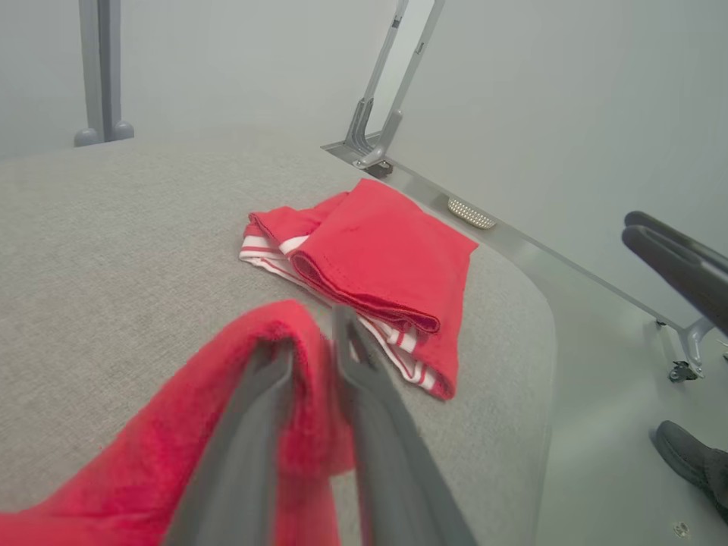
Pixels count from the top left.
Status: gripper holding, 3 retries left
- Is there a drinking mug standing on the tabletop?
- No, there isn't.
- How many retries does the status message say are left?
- 3 retries
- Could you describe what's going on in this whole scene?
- A gripper's dark fingers are holding a piece of red fabric above a grey tabletop with a rounded end. Another piece of red fabric, folded and trimmed with white, lies further along the table. Pale panels on metal supports stand behind it, and a dark shoe is visible on the floor at the right.
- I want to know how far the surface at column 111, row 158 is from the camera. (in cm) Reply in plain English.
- Around 31.9 cm.
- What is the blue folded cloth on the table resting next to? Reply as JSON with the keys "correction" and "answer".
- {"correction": "The folded cloth is red with white striped edges, not blue.", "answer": "It lies near the rounded edge of the grey tabletop."}
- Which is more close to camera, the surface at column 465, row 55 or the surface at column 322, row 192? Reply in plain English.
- The surface at column 322, row 192 is in front.
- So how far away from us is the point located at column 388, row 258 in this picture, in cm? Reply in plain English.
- Depth: 29.9 cm.
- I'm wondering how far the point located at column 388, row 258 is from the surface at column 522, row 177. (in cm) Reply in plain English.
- The distance is about 109.9 cm.
